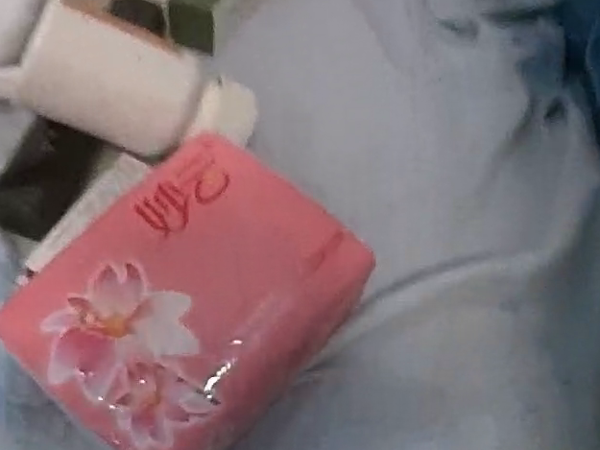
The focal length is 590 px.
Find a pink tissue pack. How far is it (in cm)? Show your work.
Location: (164, 329)
Edge pixels: (75, 418), (296, 187)
Apparent span = sqrt((296 - 75)^2 + (418 - 187)^2) = 320 px
True span: about 10.9 cm
Depth = focal length * true span / apparent span = 590 * 10.9 / 320 = 20.1 cm
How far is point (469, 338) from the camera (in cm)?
23.6
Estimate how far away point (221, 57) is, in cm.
30.4
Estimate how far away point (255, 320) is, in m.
0.19
